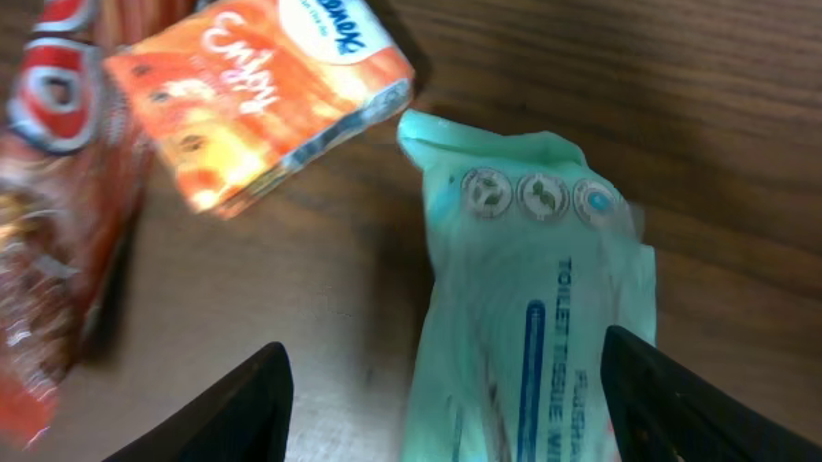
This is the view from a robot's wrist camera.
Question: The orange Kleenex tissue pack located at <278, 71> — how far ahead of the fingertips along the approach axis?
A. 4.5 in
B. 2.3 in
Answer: B.

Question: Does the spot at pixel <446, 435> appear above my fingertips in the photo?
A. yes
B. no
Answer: B.

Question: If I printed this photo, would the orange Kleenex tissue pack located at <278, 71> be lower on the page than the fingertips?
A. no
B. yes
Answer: A.

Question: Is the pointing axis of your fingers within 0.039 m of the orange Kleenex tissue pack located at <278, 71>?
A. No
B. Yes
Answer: A.

